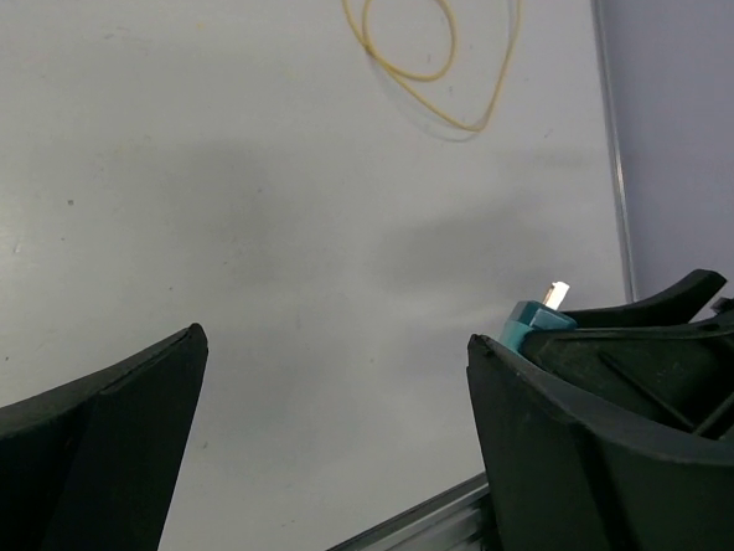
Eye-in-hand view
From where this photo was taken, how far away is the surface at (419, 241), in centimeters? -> About 44.2 cm.
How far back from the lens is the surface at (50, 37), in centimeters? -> About 28.9 cm.
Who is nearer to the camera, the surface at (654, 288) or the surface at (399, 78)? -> The surface at (399, 78).
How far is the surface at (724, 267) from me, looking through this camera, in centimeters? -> About 60.7 cm.
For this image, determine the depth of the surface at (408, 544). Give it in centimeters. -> About 41.6 cm.
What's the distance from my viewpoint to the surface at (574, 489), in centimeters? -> About 7.7 cm.
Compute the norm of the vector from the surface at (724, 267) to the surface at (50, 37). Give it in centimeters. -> About 72.3 cm.
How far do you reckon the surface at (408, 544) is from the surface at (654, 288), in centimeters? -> About 49.7 cm.
